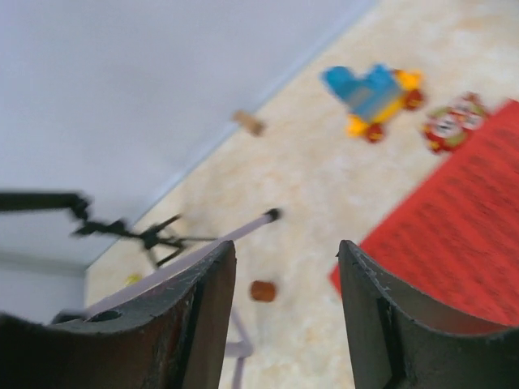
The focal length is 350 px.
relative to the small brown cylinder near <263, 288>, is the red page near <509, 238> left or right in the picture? Right
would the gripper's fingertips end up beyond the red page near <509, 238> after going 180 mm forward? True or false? True
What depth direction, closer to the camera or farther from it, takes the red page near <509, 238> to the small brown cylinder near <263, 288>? Farther
